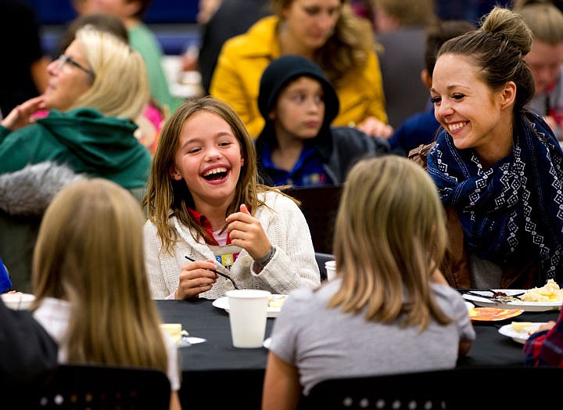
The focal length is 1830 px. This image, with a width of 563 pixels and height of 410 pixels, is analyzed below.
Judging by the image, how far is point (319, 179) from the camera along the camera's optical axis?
32.3 ft

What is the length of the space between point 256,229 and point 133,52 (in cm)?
398

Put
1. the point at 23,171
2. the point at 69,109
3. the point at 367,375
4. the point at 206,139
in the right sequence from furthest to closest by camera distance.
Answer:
the point at 69,109 → the point at 23,171 → the point at 206,139 → the point at 367,375

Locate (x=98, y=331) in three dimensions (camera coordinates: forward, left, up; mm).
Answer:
(4090, 409, -282)

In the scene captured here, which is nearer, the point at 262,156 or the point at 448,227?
the point at 448,227

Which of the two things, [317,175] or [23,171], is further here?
[317,175]

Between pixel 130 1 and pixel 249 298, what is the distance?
10.5 meters

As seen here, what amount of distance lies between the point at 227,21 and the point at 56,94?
15.5 feet

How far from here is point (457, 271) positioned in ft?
22.6

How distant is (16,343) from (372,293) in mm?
901

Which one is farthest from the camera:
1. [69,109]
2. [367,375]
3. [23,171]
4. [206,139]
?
[69,109]

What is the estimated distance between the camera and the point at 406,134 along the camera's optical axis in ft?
32.3

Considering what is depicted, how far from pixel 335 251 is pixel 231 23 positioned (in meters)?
10.1

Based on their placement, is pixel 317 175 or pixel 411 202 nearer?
pixel 411 202

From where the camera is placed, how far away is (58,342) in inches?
160

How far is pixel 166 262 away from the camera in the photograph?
645cm

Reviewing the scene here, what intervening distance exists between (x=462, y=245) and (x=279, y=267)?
101 centimetres

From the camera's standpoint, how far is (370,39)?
39.5ft

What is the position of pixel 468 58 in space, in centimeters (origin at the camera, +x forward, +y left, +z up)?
(667, -68, 53)

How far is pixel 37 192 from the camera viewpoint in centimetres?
800

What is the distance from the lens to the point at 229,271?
21.2ft

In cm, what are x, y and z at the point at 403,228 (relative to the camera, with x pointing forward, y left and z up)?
(432, -29, -6)

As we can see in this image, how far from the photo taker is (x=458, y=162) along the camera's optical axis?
682 cm
